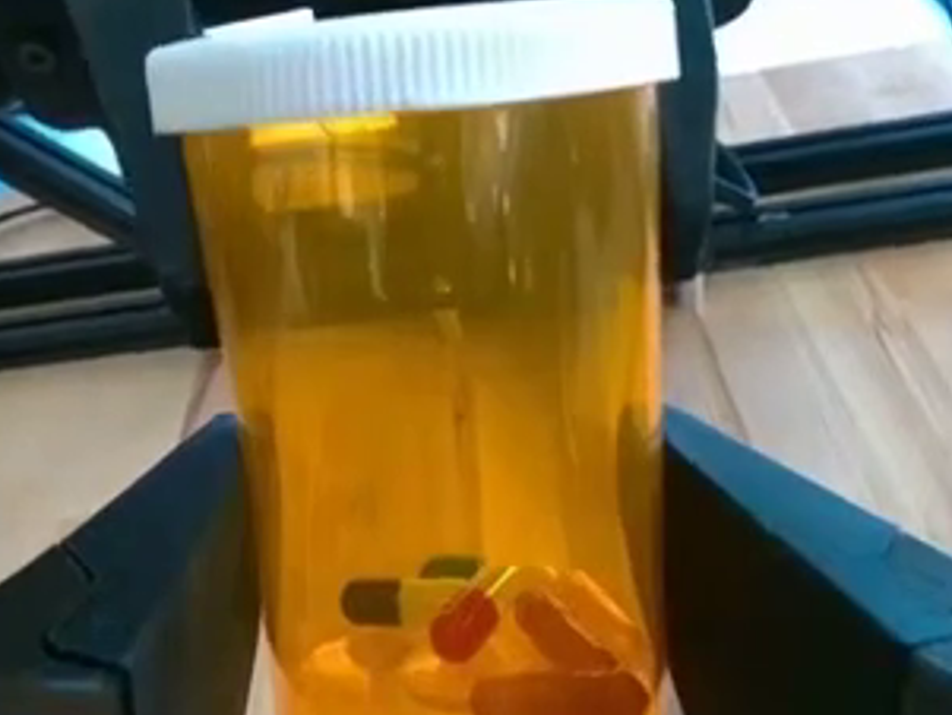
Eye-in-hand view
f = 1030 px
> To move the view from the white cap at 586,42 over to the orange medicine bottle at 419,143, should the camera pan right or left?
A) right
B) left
B
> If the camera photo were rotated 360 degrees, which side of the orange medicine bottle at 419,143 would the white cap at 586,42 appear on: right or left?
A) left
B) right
B
